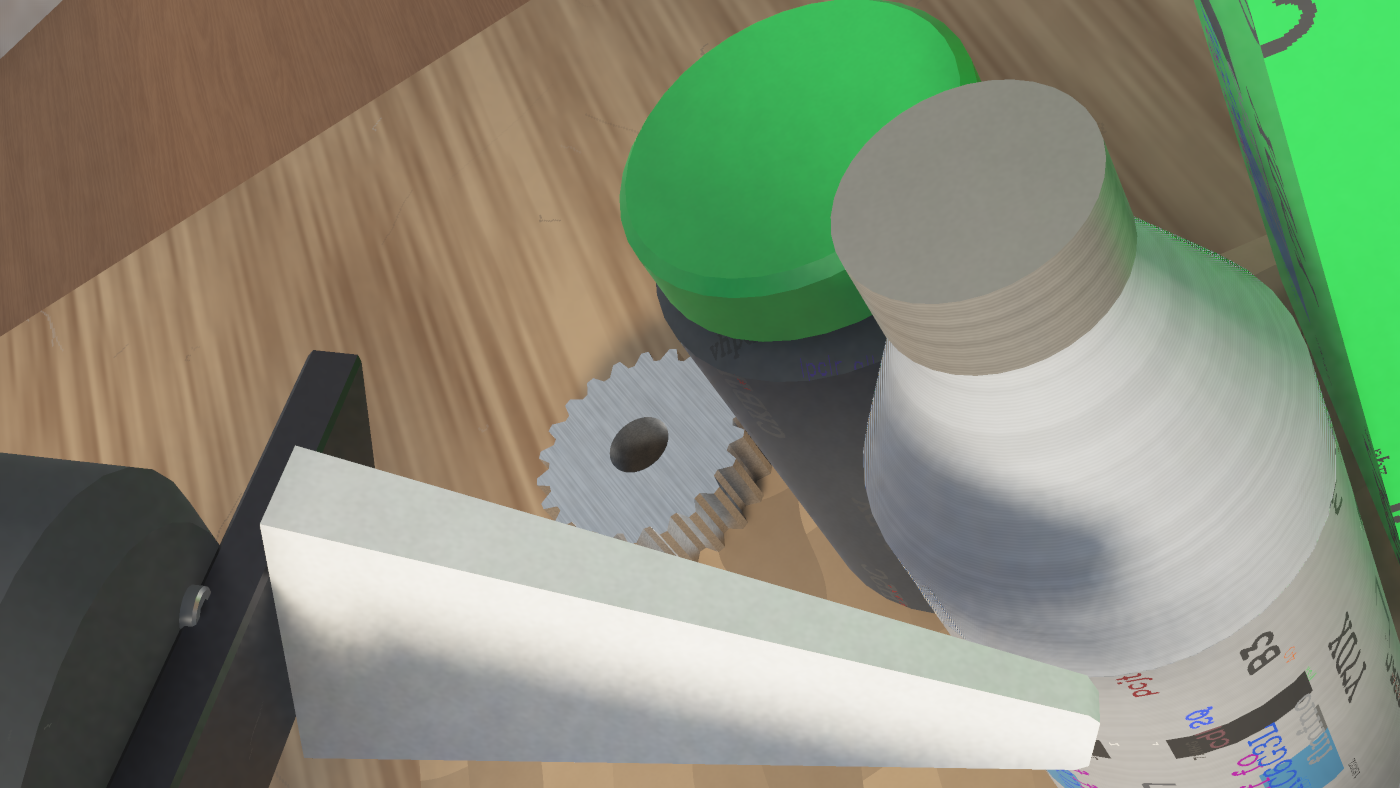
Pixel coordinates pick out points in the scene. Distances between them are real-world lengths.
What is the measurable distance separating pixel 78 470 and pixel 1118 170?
26.5 cm

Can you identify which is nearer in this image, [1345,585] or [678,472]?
[1345,585]

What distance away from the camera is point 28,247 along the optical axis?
7.208 feet

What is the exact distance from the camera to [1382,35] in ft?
0.645

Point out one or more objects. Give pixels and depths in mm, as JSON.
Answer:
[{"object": "bottle", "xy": [1112, 454], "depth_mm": 196}]

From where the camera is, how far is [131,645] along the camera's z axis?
15.6cm

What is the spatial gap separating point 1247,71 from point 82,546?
0.154 meters

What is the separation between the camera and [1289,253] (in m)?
0.284

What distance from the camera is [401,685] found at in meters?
0.181

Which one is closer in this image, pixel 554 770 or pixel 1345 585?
pixel 1345 585

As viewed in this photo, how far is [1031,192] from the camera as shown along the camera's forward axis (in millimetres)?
185

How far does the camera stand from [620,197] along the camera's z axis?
0.283 m

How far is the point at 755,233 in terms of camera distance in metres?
0.263

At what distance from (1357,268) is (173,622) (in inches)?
5.84

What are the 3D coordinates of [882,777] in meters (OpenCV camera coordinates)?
(0.032, 0.068, 0.320)

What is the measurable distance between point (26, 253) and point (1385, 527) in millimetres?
2116

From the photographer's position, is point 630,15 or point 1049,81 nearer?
point 1049,81

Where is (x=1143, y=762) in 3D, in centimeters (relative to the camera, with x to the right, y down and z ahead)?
(5.8, 4.8, 23.6)
